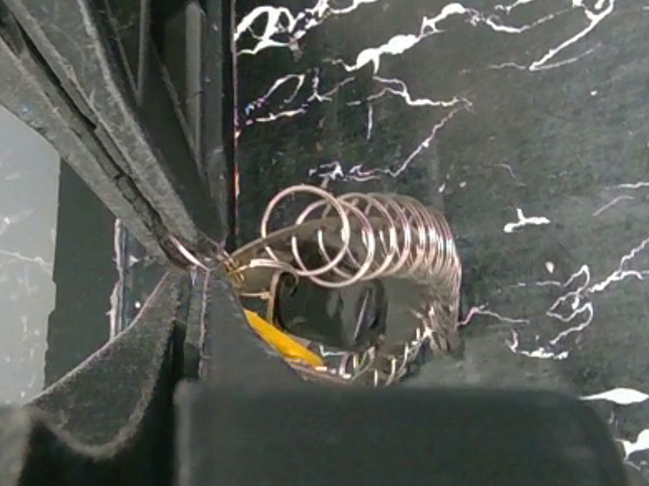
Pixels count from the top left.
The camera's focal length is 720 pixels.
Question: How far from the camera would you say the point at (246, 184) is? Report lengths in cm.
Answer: Approx. 34.8 cm.

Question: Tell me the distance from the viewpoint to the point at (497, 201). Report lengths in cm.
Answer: Approx. 28.7 cm.

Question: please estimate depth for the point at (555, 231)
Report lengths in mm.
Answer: Approx. 274 mm.

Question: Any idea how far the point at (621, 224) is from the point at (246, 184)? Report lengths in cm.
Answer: Approx. 16.5 cm.

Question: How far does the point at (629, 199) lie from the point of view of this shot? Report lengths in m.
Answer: Approx. 0.265 m.

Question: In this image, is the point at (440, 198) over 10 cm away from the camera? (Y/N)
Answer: Y.

